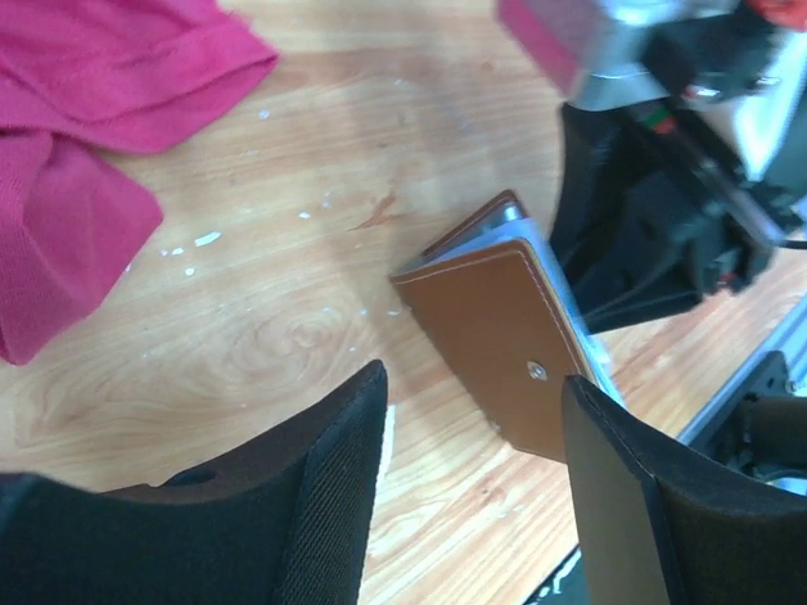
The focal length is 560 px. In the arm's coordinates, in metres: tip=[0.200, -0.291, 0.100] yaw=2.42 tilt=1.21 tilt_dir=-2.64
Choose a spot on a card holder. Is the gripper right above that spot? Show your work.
Card holder: pixel (479, 294)
Where the gripper would land: (325, 393)
Error right in the picture ≈ 0.034 m
Error up in the picture ≈ 0.037 m
Picture right, in the arm's axes = (cos(yaw), sin(yaw)) = (cos(2.42), sin(2.42)) = (-0.751, 0.661)
Picture up, in the arm's axes = (-sin(yaw), cos(yaw)) = (-0.661, -0.751)
Move = error right · picture right + error up · picture up = 0.034 · (-0.751, 0.661) + 0.037 · (-0.661, -0.751) = (-0.050, -0.005) m
New position = tip + move = (0.200, -0.291) + (-0.050, -0.005) = (0.150, -0.296) m
Distance to move = √((-0.050)² + (-0.005)²) = 0.050 m
Lined up (within 0.02 m)? 0.050 ≥ 0.02, so no
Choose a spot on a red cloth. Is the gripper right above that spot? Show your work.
Red cloth: pixel (59, 77)
Where the gripper would land: (325, 393)
Error right in the picture ≈ -0.097 m
Error up in the picture ≈ 0.086 m
Picture right, in the arm's axes = (cos(yaw), sin(yaw)) = (cos(2.42), sin(2.42)) = (-0.751, 0.661)
Picture up, in the arm's axes = (-sin(yaw), cos(yaw)) = (-0.661, -0.751)
Move = error right · picture right + error up · picture up = -0.097 · (-0.751, 0.661) + 0.086 · (-0.661, -0.751) = (0.016, -0.129) m
New position = tip + move = (0.200, -0.291) + (0.016, -0.129) = (0.216, -0.420) m
Distance to move = √(0.016² + (-0.129)²) = 0.130 m
Lined up (within 0.02 m)? 0.130 ≥ 0.02, so no
